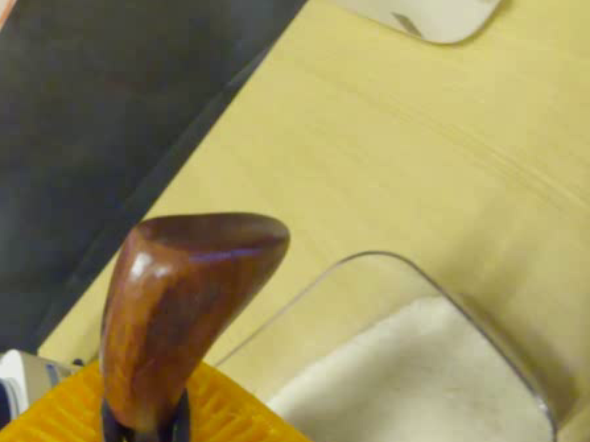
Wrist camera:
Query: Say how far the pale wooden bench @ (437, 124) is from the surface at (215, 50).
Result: around 0.418 m
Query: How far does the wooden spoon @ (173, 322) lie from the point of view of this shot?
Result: around 0.080 m
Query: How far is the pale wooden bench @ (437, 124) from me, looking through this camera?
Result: around 0.343 m
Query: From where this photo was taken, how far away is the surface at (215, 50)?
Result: around 0.613 m
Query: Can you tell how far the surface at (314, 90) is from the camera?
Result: around 0.467 m
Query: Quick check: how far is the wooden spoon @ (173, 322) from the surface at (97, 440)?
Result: around 0.044 m
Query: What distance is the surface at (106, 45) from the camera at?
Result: around 0.529 m
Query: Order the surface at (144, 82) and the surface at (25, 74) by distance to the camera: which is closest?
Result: the surface at (25, 74)
